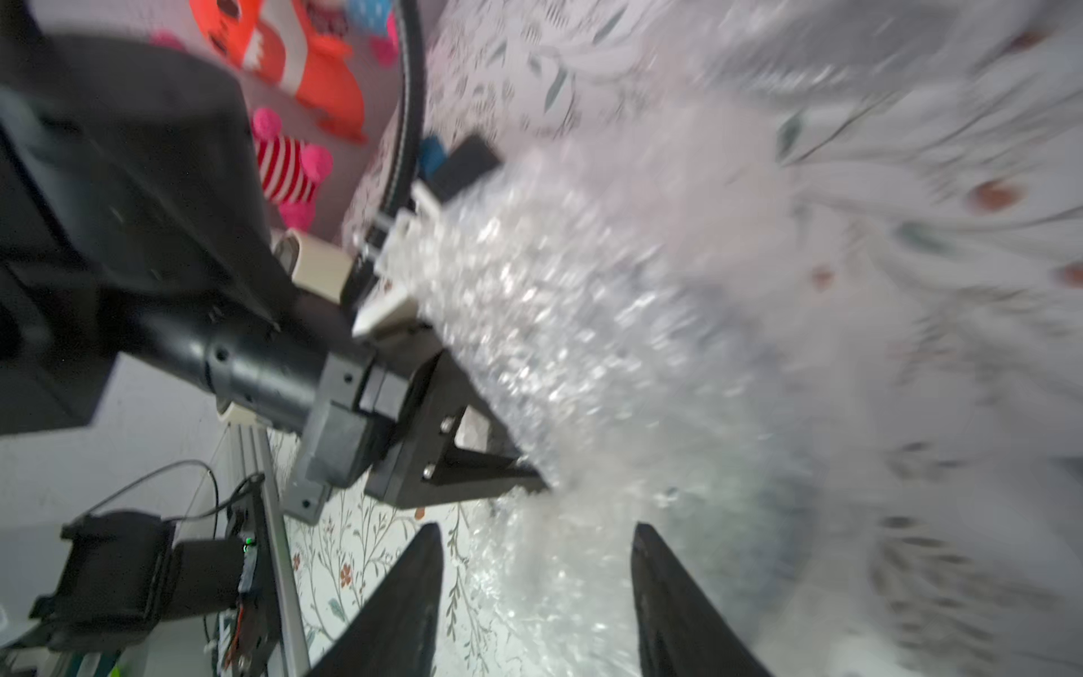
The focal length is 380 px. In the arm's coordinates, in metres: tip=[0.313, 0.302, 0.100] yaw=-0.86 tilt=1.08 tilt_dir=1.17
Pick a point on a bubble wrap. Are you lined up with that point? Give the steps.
Bubble wrap: at (536, 262)
Going straight down, the gripper lands at: (673, 541)
Gap right in the picture ≈ 0.008 m (measured in the arm's xy plane; from this camera angle, the point appears left of the landing spot)
Gap up in the picture ≈ 0.071 m
Picture right, in the arm's axes = (cos(yaw), sin(yaw)) = (cos(-0.86), sin(-0.86)) = (0.652, -0.758)
Picture up, in the arm's axes = (-sin(yaw), cos(yaw)) = (0.758, 0.652)
Move = gap right * picture right + gap up * picture up = 0.008 * (0.652, -0.758) + 0.071 * (0.758, 0.652) = (0.059, 0.040) m
New position = tip + move = (0.313, 0.302) + (0.059, 0.040) = (0.372, 0.342) m
Distance to move = sqrt(0.059^2 + 0.040^2) = 0.071 m
Lined up (within 0.02 m)? 0.071 >= 0.02, so no
